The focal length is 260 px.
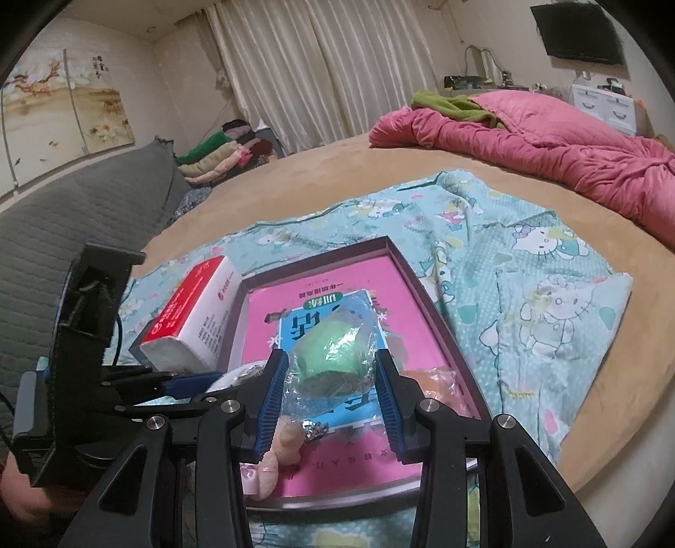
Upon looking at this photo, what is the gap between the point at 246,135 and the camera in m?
2.081

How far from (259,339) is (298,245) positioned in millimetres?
238

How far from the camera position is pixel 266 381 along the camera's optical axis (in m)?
0.094

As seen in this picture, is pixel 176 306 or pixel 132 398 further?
pixel 176 306

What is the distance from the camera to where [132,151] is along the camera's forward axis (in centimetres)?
112.3

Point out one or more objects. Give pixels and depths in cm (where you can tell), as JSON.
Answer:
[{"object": "Hello Kitty cloth", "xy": [527, 274], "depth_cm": 24.5}, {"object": "pink quilt", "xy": [548, 147]}]

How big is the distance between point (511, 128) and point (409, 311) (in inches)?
30.95

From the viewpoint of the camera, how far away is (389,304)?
289 mm

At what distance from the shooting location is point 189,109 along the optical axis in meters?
2.003

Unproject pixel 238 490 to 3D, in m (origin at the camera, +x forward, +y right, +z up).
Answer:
(0.049, -0.024, -0.052)

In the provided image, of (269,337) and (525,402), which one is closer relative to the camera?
(525,402)

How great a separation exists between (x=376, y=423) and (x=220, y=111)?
9.943 feet

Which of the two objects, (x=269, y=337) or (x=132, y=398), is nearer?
(x=132, y=398)

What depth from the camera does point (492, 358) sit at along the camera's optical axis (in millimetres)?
195

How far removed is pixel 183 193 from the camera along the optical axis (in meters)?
1.517

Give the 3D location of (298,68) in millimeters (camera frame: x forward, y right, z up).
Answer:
(1954, -351, 2268)

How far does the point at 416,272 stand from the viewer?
322 mm

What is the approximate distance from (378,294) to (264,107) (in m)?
2.753
